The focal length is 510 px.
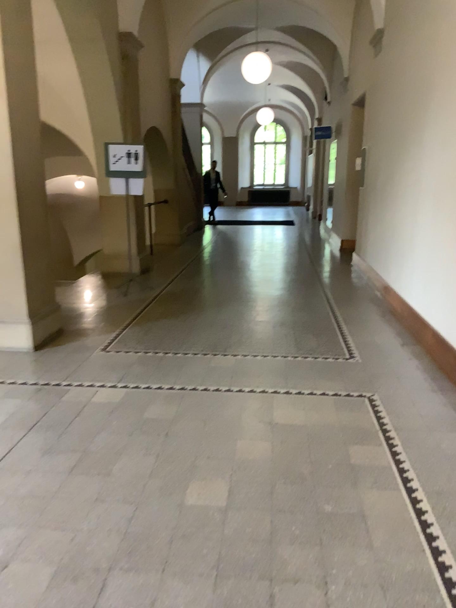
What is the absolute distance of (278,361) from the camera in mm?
4125

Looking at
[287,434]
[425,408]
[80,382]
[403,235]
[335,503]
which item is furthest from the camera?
[403,235]

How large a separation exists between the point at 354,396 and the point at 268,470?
1.13 meters

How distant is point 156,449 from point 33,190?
104 inches

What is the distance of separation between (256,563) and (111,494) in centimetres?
78

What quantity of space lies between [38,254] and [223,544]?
3.26 meters

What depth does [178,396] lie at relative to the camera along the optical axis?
136 inches

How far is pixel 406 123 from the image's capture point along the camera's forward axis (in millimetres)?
4812

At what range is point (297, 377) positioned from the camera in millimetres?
3791

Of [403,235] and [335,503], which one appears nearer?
[335,503]

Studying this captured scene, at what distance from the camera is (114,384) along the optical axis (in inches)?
143

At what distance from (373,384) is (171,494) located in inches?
73.6

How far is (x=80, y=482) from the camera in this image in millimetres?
2451

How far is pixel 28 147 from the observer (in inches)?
163

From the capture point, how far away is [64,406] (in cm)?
329

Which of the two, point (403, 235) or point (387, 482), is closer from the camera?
point (387, 482)

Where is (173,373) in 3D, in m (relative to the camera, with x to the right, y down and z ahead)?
(-0.41, 0.58, 3.87)

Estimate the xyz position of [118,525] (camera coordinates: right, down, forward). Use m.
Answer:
(-0.46, 0.96, 2.15)

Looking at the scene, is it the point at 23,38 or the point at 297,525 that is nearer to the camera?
the point at 297,525

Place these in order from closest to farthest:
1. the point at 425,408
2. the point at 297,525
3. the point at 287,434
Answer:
the point at 297,525
the point at 287,434
the point at 425,408

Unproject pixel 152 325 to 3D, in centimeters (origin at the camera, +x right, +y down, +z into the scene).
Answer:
(-74, 28, 499)

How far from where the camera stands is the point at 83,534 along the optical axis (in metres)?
2.09

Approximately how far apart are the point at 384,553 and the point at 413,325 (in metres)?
2.76
